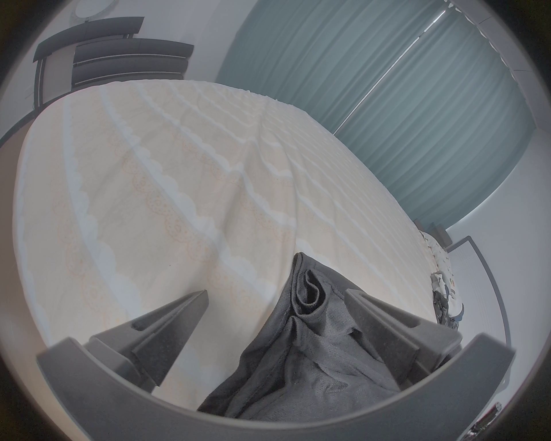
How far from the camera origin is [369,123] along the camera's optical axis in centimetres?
110.7

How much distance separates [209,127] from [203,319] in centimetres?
26.5

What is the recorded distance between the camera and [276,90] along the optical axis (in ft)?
4.27

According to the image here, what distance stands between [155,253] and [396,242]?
21.71 inches

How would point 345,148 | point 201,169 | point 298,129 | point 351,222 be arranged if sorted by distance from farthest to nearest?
point 345,148 → point 298,129 → point 351,222 → point 201,169

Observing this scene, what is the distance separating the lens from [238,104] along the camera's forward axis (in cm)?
35.5

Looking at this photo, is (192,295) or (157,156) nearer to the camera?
(192,295)

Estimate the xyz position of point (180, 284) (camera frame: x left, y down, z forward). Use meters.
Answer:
(0.064, 0.043, 0.086)

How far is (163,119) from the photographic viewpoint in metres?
0.17

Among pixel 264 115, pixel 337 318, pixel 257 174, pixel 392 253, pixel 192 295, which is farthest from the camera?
pixel 264 115

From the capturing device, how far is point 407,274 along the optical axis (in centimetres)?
31.2

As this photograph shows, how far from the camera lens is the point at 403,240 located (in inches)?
18.08

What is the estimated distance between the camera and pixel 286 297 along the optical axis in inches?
4.39

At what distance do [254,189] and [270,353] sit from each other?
0.528 ft

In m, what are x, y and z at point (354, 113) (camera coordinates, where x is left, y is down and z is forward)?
(-0.759, -1.021, 1.118)

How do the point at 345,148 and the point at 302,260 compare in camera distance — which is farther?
the point at 345,148

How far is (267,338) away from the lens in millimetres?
85

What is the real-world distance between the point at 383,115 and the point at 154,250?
5.731 feet

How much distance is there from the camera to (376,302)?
67 millimetres

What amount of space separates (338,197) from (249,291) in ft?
0.88

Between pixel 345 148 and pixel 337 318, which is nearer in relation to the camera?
pixel 337 318

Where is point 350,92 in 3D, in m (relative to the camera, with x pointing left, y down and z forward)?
(-0.710, -1.213, 1.027)

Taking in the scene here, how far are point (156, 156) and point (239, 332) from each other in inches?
7.37
